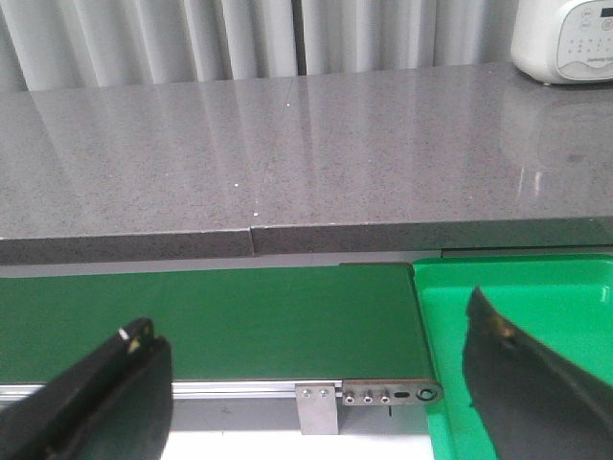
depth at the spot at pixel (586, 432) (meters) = 0.068
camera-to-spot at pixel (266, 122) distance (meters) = 0.852
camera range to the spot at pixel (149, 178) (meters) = 0.689
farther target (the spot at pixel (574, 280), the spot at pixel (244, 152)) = spot at pixel (244, 152)
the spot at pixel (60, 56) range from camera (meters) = 1.114
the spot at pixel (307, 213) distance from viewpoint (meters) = 0.573
